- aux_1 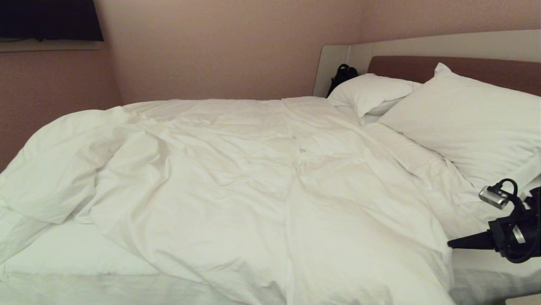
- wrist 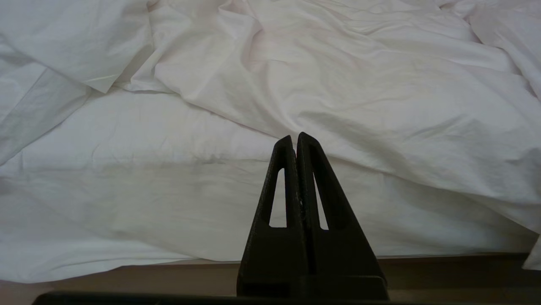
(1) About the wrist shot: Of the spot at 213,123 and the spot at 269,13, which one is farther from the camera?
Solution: The spot at 269,13
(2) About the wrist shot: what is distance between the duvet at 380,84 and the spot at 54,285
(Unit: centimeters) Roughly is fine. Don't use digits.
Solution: Sixty-seven centimetres
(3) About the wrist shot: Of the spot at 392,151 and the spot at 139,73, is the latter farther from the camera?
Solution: Yes
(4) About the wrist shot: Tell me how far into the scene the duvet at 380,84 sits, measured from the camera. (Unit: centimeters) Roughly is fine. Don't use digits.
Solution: Forty centimetres
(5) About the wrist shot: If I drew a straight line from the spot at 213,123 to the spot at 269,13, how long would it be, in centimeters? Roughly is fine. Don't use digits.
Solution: Thirty centimetres
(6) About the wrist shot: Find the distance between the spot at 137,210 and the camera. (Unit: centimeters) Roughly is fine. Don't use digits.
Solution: Forty-five centimetres
